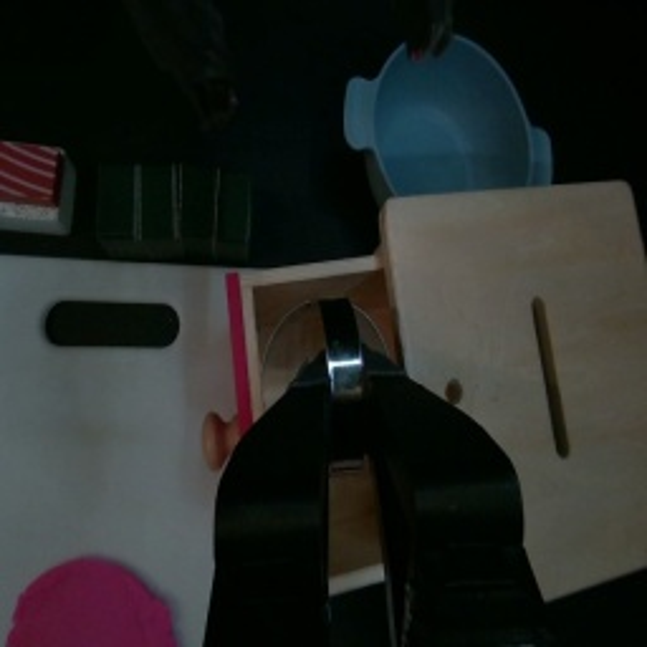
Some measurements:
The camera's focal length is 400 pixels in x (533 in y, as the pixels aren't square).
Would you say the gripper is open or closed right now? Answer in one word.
Closed
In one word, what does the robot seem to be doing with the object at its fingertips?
Grasping
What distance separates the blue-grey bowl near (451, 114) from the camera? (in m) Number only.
0.357
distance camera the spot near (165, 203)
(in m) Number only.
0.274
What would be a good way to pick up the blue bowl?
Grip it by a side handle.
